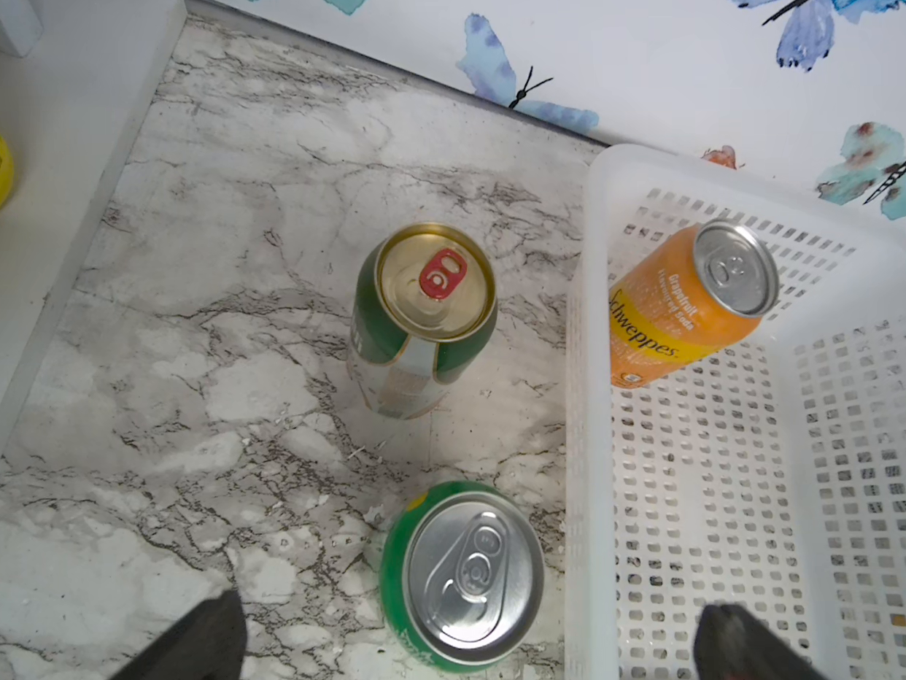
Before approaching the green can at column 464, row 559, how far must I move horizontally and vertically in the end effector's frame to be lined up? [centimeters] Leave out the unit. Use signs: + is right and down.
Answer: (-0.2, 5.5)
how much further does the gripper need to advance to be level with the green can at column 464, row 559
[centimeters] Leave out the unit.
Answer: 6.3
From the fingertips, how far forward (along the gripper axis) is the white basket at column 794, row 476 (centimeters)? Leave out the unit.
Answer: 22.4
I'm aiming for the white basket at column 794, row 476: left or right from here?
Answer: right
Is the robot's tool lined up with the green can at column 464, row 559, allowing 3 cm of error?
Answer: No
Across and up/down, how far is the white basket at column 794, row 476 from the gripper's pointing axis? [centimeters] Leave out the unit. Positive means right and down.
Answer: (24.3, 15.8)
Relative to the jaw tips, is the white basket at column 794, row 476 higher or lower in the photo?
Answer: Higher
